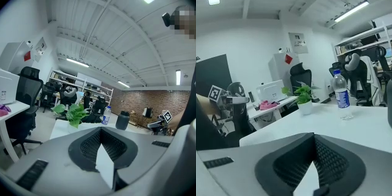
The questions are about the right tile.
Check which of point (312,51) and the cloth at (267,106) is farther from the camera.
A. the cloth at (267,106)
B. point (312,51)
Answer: B
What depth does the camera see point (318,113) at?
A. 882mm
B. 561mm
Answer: B
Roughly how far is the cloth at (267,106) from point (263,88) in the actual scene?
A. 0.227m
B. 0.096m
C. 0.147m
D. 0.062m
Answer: A
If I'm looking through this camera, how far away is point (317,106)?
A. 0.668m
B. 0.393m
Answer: A
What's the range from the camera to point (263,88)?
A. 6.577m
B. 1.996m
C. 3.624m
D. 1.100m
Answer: D
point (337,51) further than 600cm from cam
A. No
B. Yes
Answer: A
